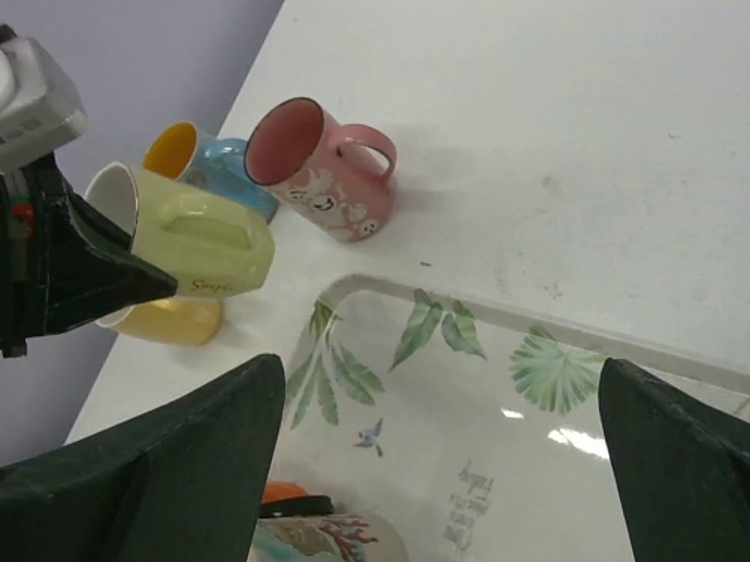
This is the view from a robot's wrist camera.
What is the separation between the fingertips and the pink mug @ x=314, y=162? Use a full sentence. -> The gap between the jaw tips and the pink mug @ x=314, y=162 is about 0.37 m.
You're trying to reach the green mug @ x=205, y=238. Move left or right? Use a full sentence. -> Horizontally, the green mug @ x=205, y=238 is offset from the gripper to the left.
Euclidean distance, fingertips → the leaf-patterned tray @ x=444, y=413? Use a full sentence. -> The straight-line distance between the gripper tips and the leaf-patterned tray @ x=444, y=413 is 0.32 m.
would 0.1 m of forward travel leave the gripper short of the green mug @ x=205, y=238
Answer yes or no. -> yes
